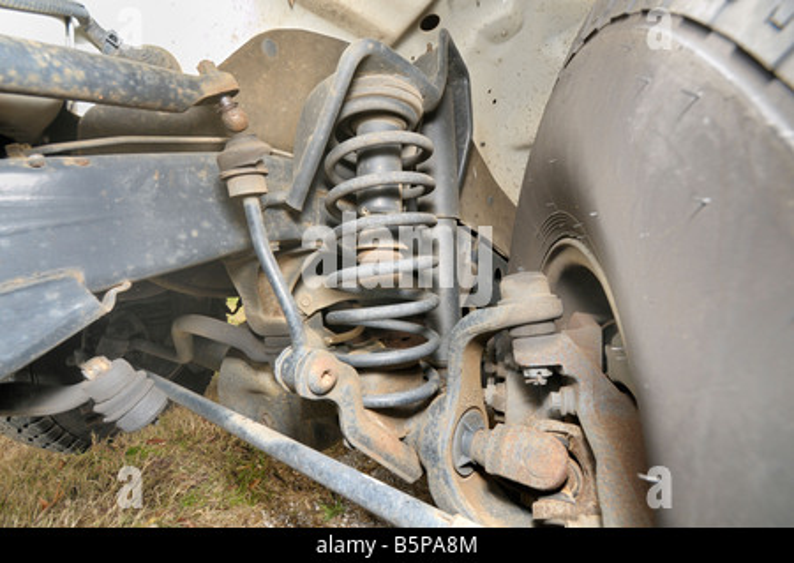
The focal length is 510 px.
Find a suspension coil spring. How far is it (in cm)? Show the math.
Pixel: (382, 209)
Opposite edges: (374, 75), (392, 406)
Size in the image = √((392 - 374)² + (406 - 75)²) = 331 px
Physical size ≈ 38.0 cm
Depth = focal length × physical size / size in the image = 510 × 38.0 / 331 = 58.5 cm
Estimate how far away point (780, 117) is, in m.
0.292
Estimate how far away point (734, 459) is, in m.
0.298
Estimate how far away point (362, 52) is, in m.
0.543
